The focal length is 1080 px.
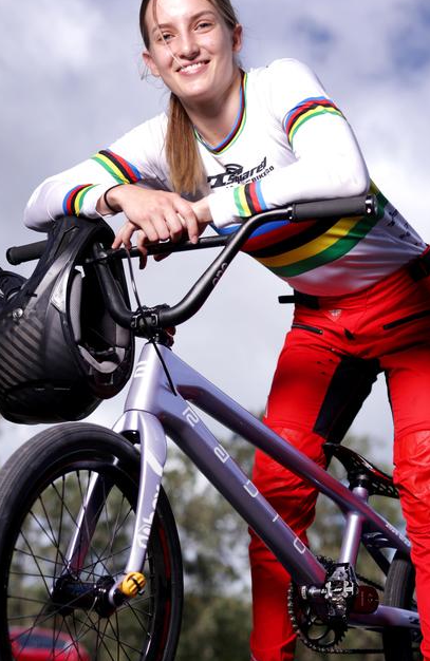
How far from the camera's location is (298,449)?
3102 millimetres

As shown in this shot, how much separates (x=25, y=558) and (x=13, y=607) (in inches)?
21.2

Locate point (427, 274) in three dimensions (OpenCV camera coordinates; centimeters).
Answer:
(59, -16, 303)

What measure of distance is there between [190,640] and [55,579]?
30498 millimetres

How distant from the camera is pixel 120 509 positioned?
2459mm

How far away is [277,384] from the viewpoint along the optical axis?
10.6ft

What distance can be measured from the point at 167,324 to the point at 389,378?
90 cm

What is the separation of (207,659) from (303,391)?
1189 inches

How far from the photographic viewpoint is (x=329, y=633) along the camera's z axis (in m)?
2.94

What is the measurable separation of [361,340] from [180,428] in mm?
762

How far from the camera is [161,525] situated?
8.05 ft

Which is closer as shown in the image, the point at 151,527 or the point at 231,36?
the point at 151,527

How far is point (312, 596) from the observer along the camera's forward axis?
2808 millimetres

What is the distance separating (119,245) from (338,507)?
4.03ft

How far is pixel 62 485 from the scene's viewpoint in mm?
2278

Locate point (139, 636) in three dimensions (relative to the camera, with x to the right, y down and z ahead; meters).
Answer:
(-0.18, 0.73, 2.56)

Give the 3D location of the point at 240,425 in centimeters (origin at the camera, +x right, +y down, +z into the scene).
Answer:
(7, 24, 277)

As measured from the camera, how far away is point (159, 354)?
8.09ft

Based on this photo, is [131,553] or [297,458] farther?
[297,458]

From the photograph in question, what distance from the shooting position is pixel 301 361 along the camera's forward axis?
10.4ft
